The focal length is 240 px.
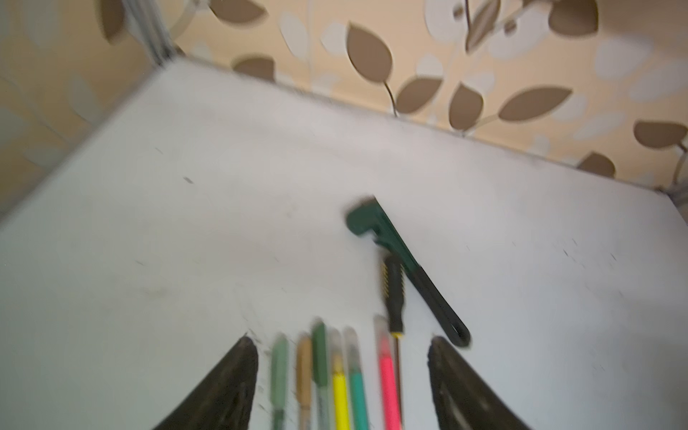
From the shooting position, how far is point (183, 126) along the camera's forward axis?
1.292 ft

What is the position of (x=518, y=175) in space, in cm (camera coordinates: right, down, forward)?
(35.4, -7.4, 48.5)

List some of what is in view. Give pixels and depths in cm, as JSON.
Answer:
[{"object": "pen caps", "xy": [319, 349], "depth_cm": 26.2}, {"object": "black-handled screwdriver", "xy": [392, 297], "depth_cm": 29.1}]

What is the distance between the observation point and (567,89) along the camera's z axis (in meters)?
0.439

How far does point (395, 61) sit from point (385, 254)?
34.2 cm

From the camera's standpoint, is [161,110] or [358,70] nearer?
[161,110]

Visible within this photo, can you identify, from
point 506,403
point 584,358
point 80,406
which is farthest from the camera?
point 584,358

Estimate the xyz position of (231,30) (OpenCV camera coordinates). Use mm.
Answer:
(-215, -329, 458)

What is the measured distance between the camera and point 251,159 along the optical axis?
38.6cm

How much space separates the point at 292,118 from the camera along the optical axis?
1.484ft

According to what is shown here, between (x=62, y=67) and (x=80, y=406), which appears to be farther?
(x=62, y=67)

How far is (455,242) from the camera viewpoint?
37.7cm

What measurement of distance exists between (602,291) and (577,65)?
35.3 centimetres

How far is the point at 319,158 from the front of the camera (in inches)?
16.22

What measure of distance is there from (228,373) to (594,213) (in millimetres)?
661

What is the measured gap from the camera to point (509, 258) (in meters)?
0.381

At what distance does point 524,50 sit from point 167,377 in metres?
0.652

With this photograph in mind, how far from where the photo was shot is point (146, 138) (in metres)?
0.369
